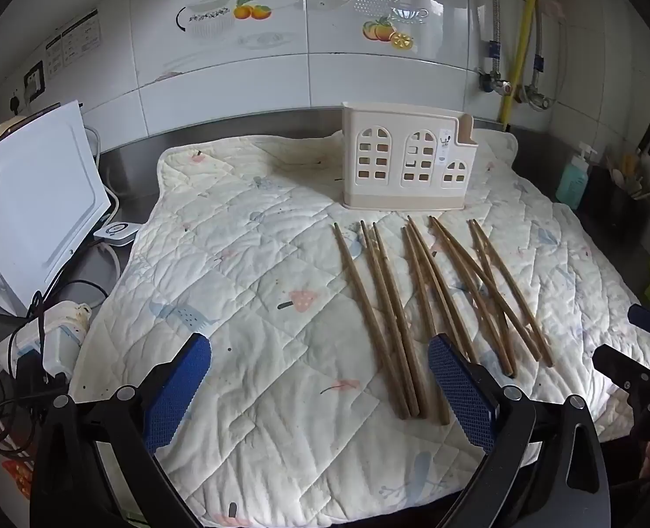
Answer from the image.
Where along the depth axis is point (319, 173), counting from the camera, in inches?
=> ~18.2 inches
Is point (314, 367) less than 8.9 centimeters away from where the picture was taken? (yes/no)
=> No
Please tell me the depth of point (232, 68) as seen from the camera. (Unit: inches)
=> ~14.4 inches
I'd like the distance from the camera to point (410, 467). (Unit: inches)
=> ~5.5 inches
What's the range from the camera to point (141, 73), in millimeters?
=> ~319 millimeters
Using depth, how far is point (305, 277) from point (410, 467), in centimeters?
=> ~20.1 centimeters
